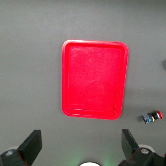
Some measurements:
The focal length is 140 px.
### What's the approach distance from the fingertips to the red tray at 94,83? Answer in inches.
Close to 17.5in.

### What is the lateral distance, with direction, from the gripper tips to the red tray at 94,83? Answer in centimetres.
Around 2.9cm right.

